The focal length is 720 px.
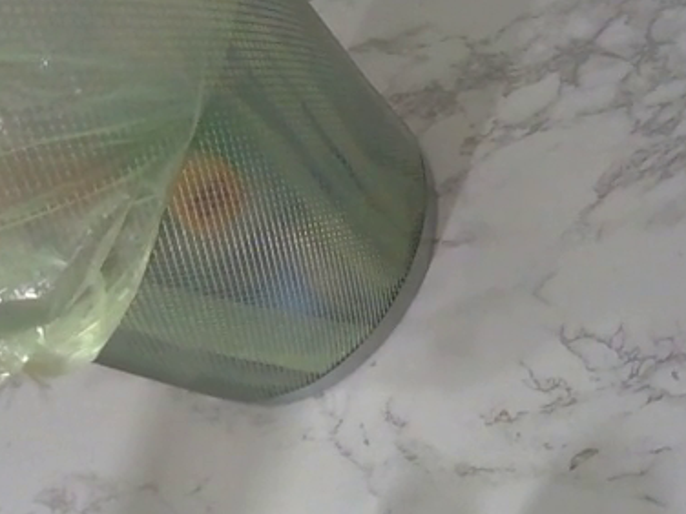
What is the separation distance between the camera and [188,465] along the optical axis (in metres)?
0.452

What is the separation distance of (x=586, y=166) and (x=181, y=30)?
230 millimetres

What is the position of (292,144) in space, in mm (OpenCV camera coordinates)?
(-21, -47, 308)

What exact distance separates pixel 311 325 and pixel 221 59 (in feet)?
0.478

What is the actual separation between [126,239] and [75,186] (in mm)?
31

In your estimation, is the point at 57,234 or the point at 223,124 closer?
the point at 57,234

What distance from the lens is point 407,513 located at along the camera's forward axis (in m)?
0.357

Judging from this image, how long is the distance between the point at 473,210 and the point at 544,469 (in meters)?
0.150

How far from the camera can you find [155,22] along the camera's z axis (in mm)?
234

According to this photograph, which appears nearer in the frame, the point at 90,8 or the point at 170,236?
the point at 90,8

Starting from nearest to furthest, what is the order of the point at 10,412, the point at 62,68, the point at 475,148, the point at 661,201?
the point at 62,68, the point at 661,201, the point at 475,148, the point at 10,412

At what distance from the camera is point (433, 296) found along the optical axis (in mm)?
401

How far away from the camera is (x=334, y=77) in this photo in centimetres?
33.7

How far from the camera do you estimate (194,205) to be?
274mm

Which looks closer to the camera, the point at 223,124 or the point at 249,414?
the point at 223,124

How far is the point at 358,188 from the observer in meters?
0.350

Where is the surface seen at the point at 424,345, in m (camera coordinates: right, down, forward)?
(0.044, 0.049, 0.392)

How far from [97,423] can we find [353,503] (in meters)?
0.234

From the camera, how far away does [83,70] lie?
216mm

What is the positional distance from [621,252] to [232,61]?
8.12 inches

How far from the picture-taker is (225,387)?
387 mm

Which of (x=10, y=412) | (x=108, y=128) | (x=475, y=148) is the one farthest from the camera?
(x=10, y=412)

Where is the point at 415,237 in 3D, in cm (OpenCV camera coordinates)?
(3.9, -1.0, 39.8)
